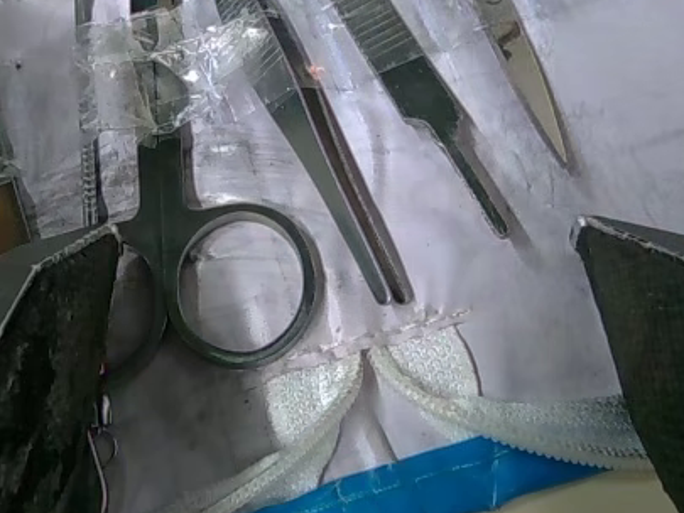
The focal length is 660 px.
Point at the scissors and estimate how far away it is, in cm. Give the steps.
Position in the image: (169, 225)
Endpoints: (135, 252), (319, 264)
Size in pixels = sqrt((319 - 135)**2 + (264 - 252)**2) = 184 px
True size ~ 2.8 cm
Depth = focal length * true size / size in pixels = 660 * 2.8 / 184 = 10.0 cm
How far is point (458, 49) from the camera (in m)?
0.118
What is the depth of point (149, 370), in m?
0.093
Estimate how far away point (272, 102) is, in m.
0.116
